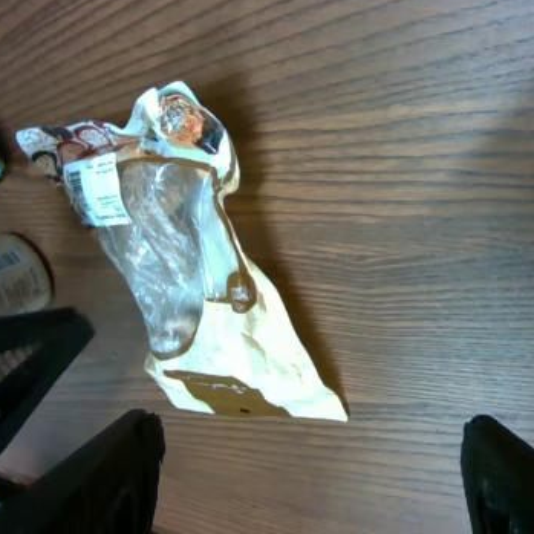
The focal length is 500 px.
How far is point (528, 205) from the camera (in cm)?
21.4
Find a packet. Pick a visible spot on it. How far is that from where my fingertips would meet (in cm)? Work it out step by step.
Where the fingertips would meet: pixel (320, 438), depth ≈ 9.5 cm
Packet: pixel (147, 175), depth ≈ 26.0 cm
Ahead = object depth − fingertip depth = 26.0 − 9.5 = 16.5 cm
Right of the fingertips ≈ -9.1 cm
Down from the fingertips ≈ -7.8 cm
Straight-line distance = √(ahead² + right² + down²) = √(16.5² + (-9.1)² + (-7.8)²) = 20.4 cm
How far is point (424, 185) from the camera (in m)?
0.23
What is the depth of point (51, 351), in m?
0.27
